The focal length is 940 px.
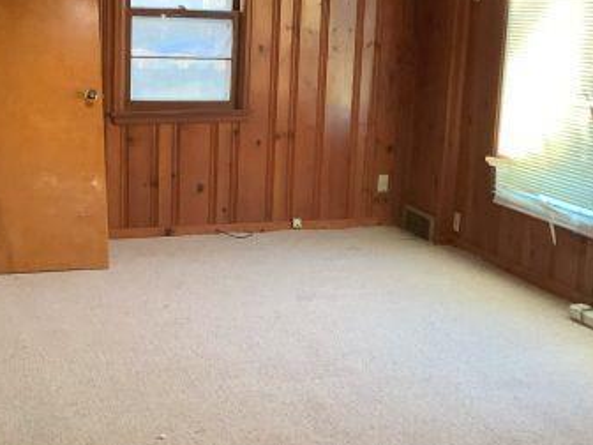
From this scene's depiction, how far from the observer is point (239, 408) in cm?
340

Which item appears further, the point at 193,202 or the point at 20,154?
the point at 193,202

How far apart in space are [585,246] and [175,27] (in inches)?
108

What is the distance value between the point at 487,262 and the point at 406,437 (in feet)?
8.15

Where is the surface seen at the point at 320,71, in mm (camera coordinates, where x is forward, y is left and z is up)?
(6103, -155, 987)

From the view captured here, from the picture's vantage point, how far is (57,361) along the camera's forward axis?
3.78 metres

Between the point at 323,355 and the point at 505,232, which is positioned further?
the point at 505,232

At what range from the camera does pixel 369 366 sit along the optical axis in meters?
3.86

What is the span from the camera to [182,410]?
336cm

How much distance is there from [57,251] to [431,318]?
203 centimetres

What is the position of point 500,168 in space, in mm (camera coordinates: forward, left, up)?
(5355, -1161, 308)

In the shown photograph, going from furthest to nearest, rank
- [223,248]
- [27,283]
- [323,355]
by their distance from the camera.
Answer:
[223,248], [27,283], [323,355]

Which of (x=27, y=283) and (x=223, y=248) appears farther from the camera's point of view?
(x=223, y=248)

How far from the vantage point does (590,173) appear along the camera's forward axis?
15.2ft

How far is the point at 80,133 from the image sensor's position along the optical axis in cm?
512

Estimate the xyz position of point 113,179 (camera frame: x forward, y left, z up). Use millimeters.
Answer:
(5734, 1119, 266)

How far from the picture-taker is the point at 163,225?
5.92 meters

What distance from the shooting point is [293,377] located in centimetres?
371

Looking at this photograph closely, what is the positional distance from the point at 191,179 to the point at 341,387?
2.61m

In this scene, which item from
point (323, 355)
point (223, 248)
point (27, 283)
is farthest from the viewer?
point (223, 248)

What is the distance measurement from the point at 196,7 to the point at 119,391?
2.98 m

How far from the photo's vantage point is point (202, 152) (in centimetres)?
592

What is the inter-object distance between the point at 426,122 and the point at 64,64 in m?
2.38
